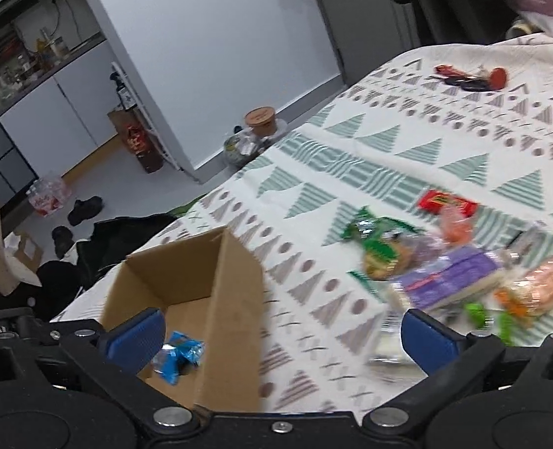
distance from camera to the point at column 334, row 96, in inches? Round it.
70 inches
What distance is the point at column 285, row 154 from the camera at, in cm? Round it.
63 centimetres
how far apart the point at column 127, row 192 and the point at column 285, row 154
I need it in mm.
1458 millimetres
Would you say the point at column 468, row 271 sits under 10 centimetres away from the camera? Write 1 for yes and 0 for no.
0
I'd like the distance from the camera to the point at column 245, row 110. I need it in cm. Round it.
160 centimetres
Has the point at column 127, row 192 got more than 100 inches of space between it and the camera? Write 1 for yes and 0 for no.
0
